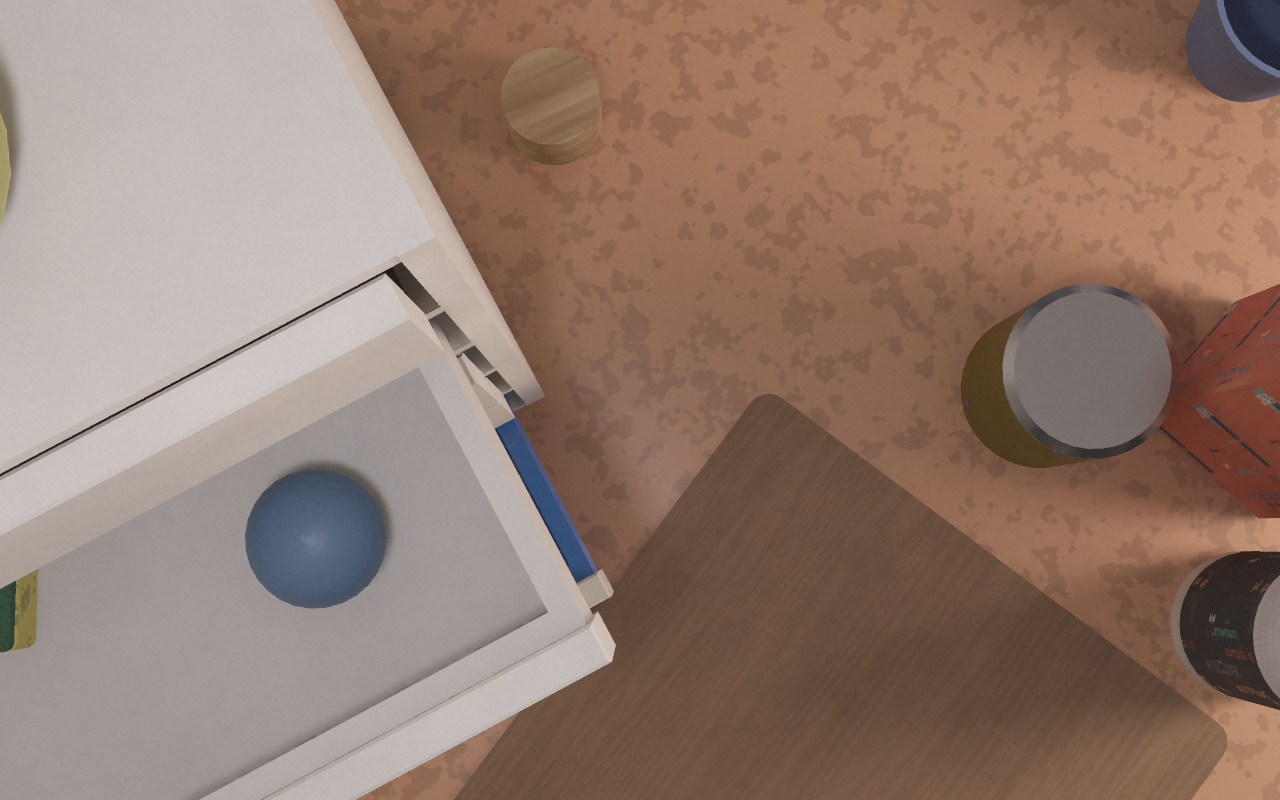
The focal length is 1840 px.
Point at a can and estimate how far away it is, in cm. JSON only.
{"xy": [1070, 378], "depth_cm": 76.9}
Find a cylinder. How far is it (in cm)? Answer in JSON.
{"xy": [552, 106], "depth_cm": 84.2}
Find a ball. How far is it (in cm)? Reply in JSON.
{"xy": [315, 538], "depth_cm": 54.2}
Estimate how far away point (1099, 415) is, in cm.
76.8
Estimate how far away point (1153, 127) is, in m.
0.888
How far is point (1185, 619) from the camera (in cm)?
84.7
